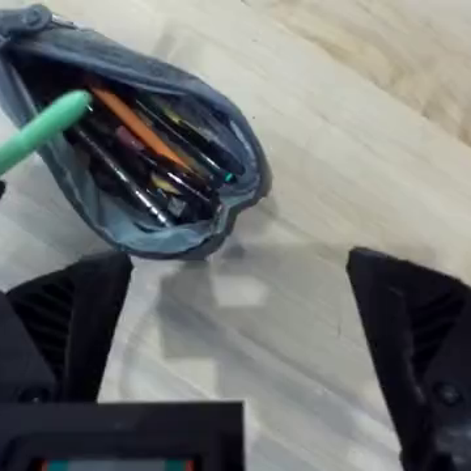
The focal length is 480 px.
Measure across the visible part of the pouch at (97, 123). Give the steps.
Actual span ≈ 9.7 cm
Opposite edges: (52, 174), (156, 58)
Span in pixels = √((156 − 52)² + (174 − 58)²) = 156 px
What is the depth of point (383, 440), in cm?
38.1
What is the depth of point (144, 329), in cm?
38.2
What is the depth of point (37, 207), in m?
0.383
